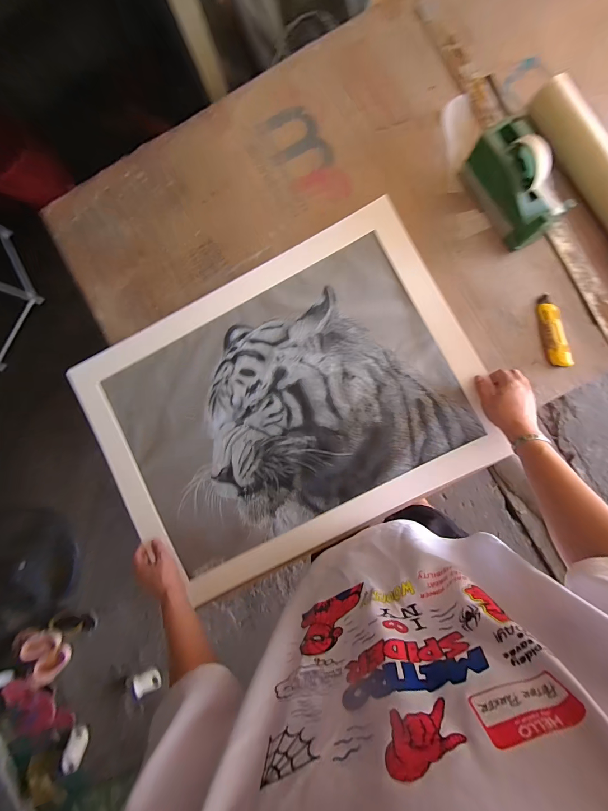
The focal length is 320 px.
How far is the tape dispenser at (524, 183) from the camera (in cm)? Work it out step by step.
Endpoints: (483, 132), (549, 228)
True span ≈ 21.2 cm
Span in the image = √((549 − 483)² + (228 − 132)²) = 116 px
Distance = focal length × true span ÷ span in the image = 320 × 21.2 ÷ 116 = 58.5 cm
